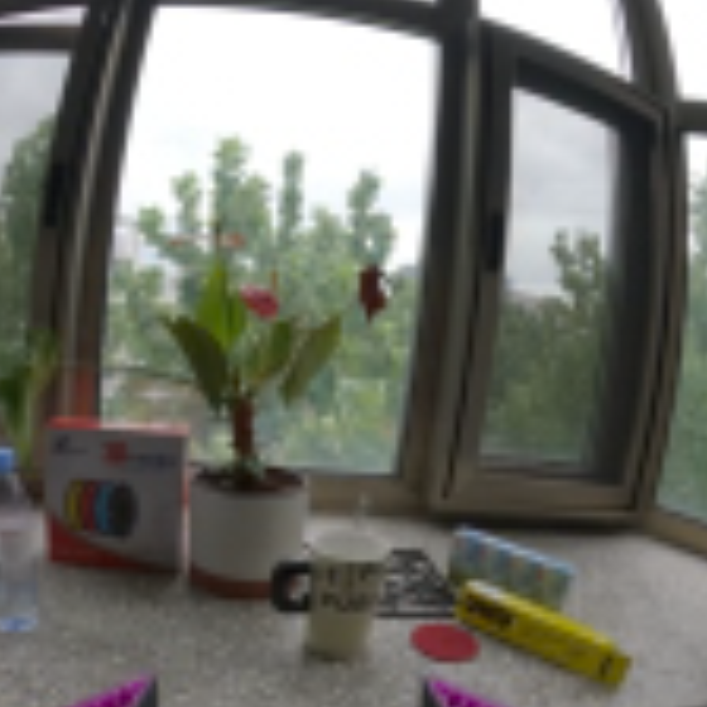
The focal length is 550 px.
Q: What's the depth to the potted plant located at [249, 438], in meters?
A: Approximately 0.741 m.
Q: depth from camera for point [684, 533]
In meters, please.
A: Approximately 1.163 m.
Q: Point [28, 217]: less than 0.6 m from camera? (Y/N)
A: N.
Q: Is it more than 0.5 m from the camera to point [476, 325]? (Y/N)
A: Y.
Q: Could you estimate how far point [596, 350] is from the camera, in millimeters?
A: Approximately 1258 mm.
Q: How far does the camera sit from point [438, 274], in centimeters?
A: Approximately 113.5 cm.
